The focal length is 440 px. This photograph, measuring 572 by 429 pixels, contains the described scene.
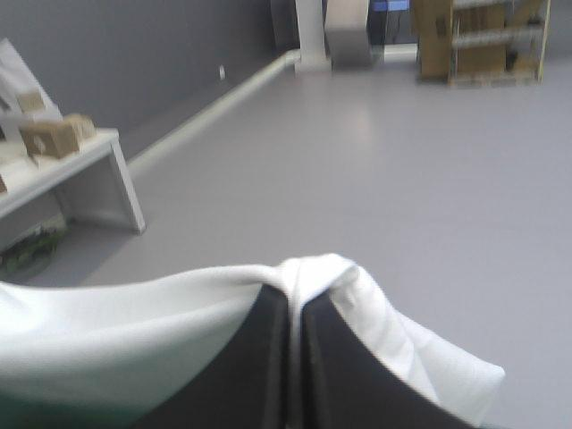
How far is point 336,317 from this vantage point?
0.311ft

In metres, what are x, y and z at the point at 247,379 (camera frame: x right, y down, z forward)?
(-0.006, 0.030, 0.073)

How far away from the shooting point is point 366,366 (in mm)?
77

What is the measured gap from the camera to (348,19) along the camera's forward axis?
4.182 meters

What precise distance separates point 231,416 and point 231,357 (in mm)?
19

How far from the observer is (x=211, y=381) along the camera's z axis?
0.237ft

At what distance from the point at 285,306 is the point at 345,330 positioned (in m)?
0.017

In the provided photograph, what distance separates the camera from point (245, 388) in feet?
0.229

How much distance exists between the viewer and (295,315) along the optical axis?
10.5 cm

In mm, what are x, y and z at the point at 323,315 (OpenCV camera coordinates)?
(8, 26, 95)

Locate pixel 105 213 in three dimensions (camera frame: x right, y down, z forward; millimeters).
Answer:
(-836, 91, 2071)

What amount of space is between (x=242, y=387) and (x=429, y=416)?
2.8cm

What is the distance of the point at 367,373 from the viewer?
7.5 cm

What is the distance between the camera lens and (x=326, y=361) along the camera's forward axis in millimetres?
78

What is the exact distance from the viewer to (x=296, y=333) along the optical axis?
0.107 metres
